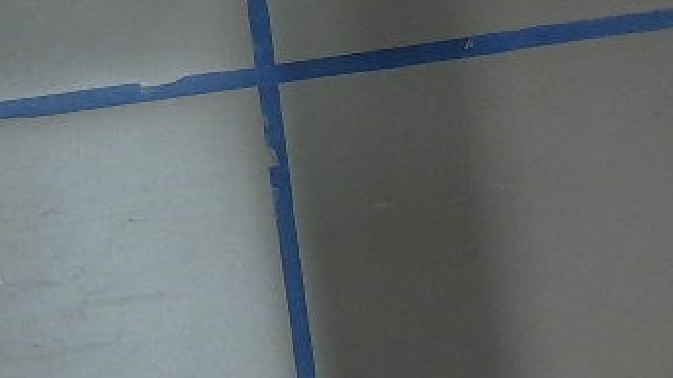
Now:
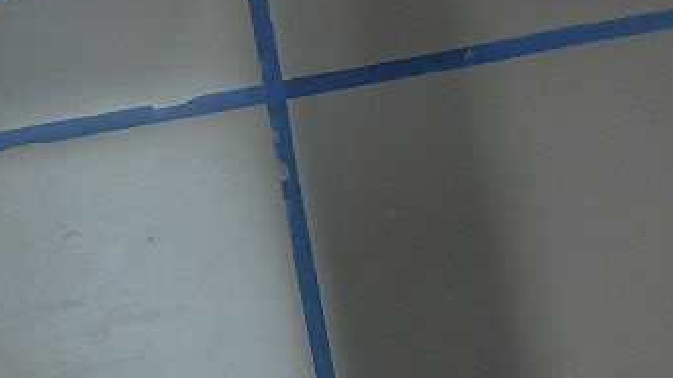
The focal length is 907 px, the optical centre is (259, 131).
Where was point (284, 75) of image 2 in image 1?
[277, 58]
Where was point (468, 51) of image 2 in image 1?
[467, 42]
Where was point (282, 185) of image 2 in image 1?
[270, 171]
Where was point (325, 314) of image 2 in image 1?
[308, 305]
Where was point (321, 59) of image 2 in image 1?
[316, 44]
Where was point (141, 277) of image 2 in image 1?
[121, 259]
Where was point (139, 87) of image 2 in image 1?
[127, 64]
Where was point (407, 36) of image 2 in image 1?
[406, 23]
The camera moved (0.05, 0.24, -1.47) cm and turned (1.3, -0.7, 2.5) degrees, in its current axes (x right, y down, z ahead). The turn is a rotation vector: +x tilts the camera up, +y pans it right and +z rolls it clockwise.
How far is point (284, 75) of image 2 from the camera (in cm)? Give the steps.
In image 1: (277, 58)
Lens distortion: small
Corrected for the turn = (277, 58) rotated by (-1.3, 0.7, -2.5) degrees = (285, 78)
Disparity in y = 78 - 75 = 3 px, too small to triangulate
Depth by eye ~ 47.3 cm
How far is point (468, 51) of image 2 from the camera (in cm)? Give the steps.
In image 1: (467, 42)
Lens distortion: small
Corrected for the turn = (467, 42) rotated by (-1.3, 0.7, -2.5) degrees = (475, 53)
Disparity in x = 475 - 468 = 7 px, too small to triangulate
Depth by eye ~ 47.1 cm
